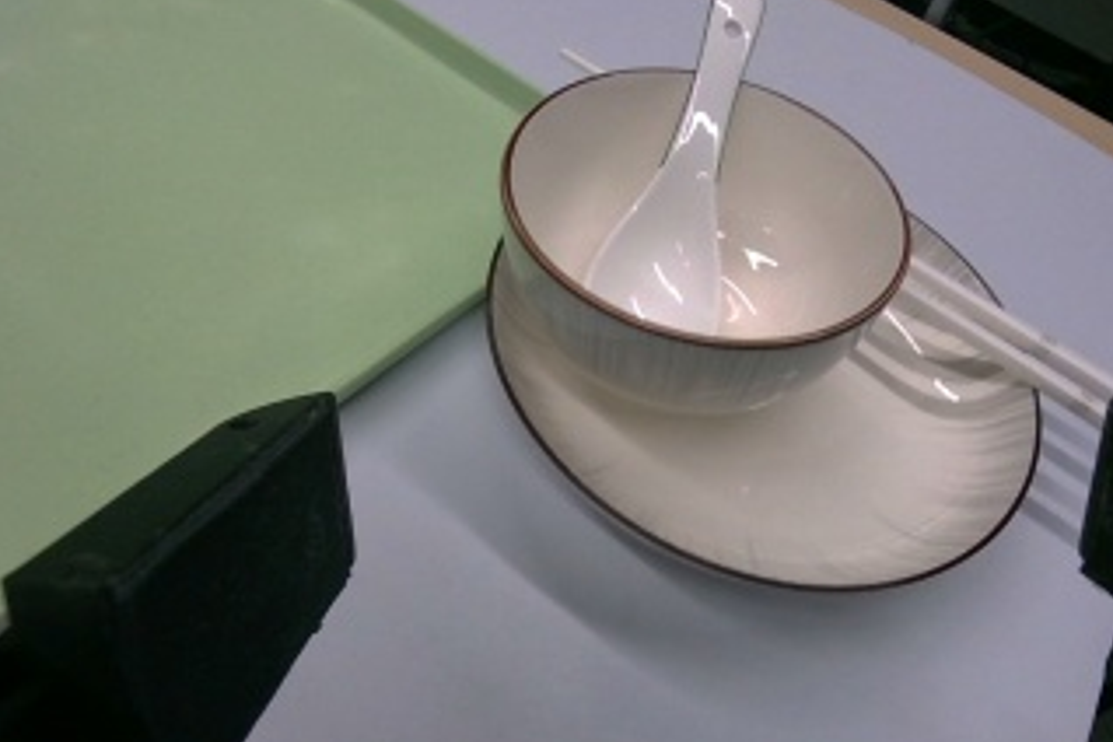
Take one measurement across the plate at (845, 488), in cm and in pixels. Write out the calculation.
Real size ≈ 15.9 cm
Edge pixels: (514, 405), (1033, 463)
Apparent size = √((1033 − 514)² + (463 − 405)²) = 522 px
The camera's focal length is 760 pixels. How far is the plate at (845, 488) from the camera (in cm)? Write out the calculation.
Depth = focal length × real size ÷ apparent size = 760 × 15.9 ÷ 522 = 23.1 cm
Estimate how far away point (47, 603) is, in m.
0.054
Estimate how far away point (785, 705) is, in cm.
20.0
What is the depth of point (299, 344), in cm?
23.3
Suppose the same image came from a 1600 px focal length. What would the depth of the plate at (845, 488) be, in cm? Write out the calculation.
Depth = focal length × real size ÷ apparent size = 1600 × 15.9 ÷ 522 = 48.7 cm
